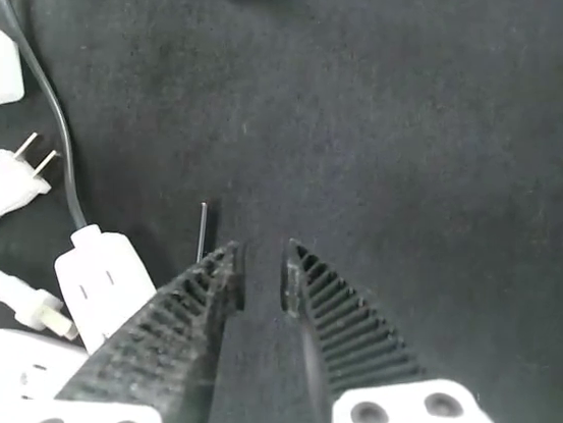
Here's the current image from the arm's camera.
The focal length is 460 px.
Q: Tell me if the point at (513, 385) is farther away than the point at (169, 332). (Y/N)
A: Y
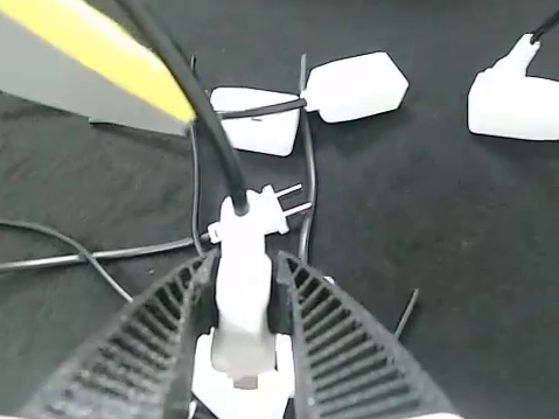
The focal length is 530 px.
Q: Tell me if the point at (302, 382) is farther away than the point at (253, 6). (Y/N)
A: N
